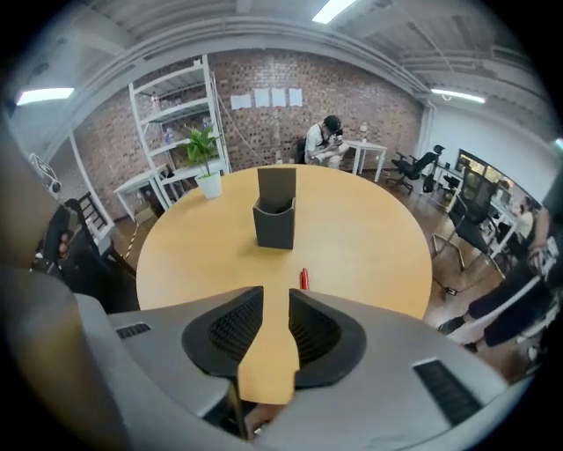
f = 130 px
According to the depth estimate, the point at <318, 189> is 20.2 inches from the camera.
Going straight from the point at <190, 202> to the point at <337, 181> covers 26.3 inches.
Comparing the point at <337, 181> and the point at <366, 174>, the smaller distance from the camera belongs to the point at <337, 181>.
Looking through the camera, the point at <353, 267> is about 9.5 inches away.
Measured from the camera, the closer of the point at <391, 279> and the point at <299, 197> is the point at <391, 279>.
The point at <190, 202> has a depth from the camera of 20.3 inches.
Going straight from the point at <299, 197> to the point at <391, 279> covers 14.5 inches.
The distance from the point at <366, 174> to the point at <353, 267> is 128.6 inches.
